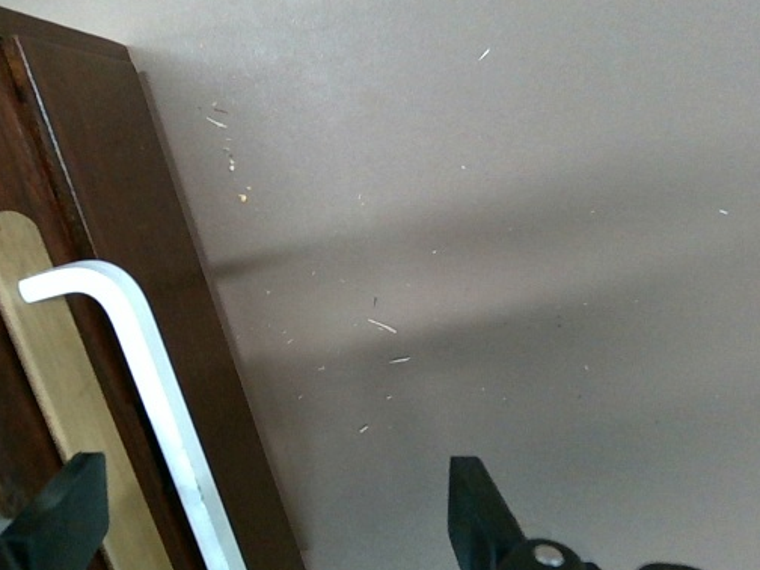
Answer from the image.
To line up with the white handle at x=95, y=278, the gripper must shift left.
In the camera picture, the vertical way to aim at the white handle at x=95, y=278 is up.
